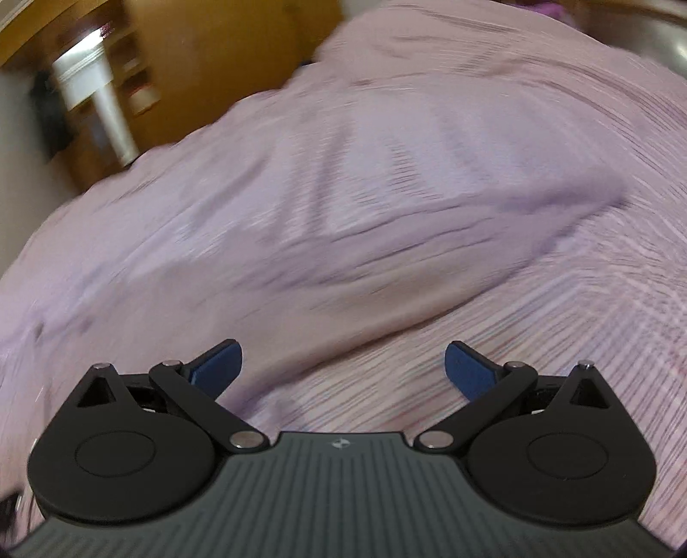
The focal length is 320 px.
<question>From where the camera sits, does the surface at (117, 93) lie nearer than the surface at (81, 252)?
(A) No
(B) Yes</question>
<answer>(A) No</answer>
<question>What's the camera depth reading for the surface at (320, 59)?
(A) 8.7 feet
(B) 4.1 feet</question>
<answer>(B) 4.1 feet</answer>
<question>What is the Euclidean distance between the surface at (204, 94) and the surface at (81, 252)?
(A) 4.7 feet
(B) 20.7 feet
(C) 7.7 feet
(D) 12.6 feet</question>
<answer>(C) 7.7 feet</answer>
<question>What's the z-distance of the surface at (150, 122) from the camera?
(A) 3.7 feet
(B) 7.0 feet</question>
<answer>(B) 7.0 feet</answer>
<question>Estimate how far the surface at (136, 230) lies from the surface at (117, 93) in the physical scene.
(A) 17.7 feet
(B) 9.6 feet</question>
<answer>(B) 9.6 feet</answer>
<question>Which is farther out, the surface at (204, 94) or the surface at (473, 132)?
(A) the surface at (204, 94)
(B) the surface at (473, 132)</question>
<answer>(A) the surface at (204, 94)</answer>
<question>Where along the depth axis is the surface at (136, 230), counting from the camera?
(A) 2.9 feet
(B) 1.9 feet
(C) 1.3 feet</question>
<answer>(C) 1.3 feet</answer>
